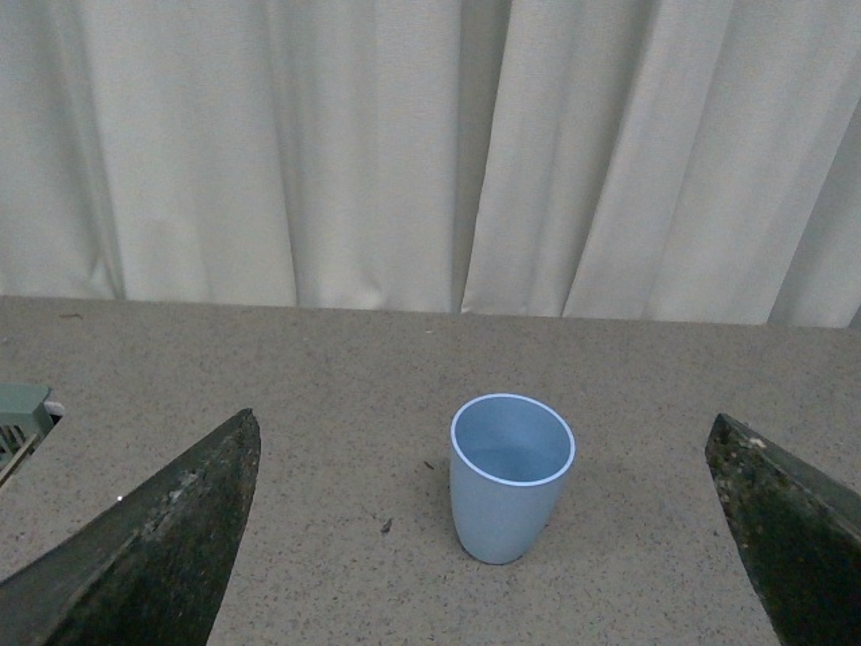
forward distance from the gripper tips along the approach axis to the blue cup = 0.222 m
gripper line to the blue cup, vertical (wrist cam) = 0.202 m down
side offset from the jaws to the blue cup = 0.051 m right
